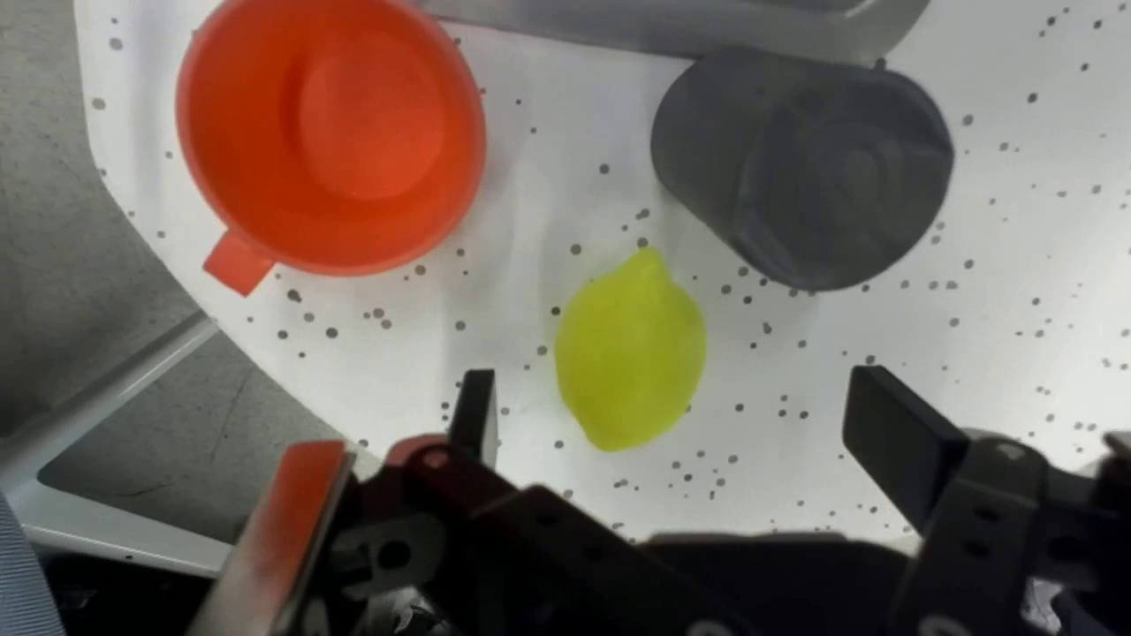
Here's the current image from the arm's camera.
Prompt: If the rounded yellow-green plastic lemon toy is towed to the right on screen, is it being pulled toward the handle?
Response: No.

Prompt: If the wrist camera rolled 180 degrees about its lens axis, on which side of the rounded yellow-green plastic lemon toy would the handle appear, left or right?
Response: Right.

